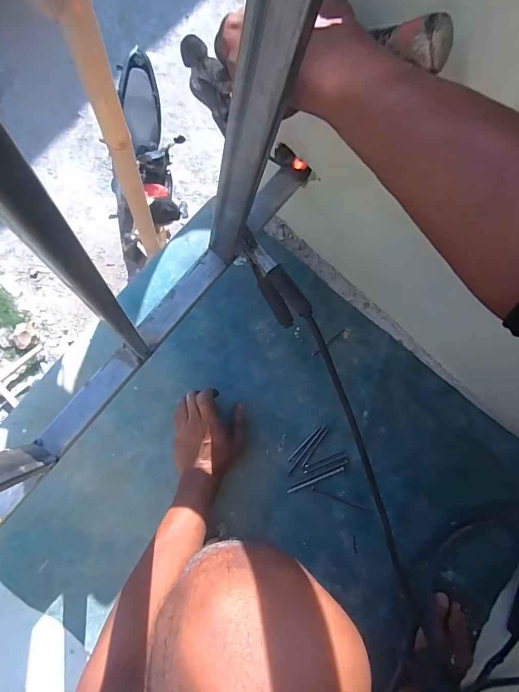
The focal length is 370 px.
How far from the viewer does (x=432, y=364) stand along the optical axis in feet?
2.12

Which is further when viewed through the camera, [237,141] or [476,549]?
[476,549]

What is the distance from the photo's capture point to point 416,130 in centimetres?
22.5

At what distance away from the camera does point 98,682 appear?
26.5 centimetres

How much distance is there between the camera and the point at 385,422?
2.024 feet

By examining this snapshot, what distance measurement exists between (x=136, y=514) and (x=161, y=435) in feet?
0.40

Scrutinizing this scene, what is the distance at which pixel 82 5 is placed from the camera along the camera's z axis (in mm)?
620

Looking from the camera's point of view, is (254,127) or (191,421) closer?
(254,127)

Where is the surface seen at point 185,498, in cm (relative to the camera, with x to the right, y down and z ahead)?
(-9.9, 20.4, 47.5)

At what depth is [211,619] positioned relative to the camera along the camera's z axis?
17.6 cm

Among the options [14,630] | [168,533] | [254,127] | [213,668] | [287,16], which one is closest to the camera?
[213,668]

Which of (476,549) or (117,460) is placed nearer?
(117,460)

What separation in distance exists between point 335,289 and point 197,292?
0.26 metres

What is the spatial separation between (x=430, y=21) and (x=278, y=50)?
0.13 meters

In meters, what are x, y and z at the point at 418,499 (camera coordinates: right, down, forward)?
(0.264, 0.258, 0.610)

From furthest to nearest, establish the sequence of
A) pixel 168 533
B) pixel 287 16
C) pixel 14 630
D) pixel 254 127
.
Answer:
pixel 14 630
pixel 168 533
pixel 254 127
pixel 287 16

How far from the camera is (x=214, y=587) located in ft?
0.62

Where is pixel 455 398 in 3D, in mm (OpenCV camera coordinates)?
(336, 93, 644)

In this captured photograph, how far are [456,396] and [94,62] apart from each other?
90.0cm

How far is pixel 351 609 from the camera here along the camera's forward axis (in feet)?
1.86

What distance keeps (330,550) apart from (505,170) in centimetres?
54.7

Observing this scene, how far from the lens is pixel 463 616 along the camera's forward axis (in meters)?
0.58

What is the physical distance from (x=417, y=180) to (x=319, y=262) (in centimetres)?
40.1
